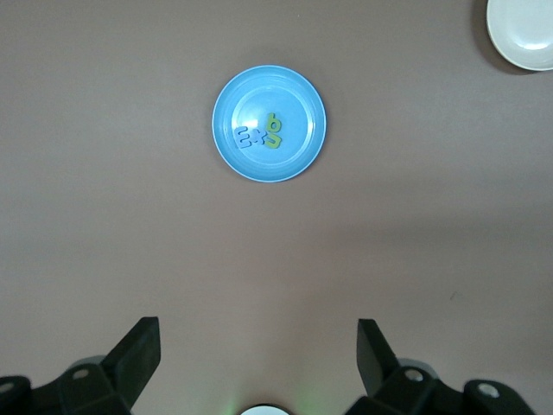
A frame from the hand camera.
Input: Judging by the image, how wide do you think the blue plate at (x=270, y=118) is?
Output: 7.8 in
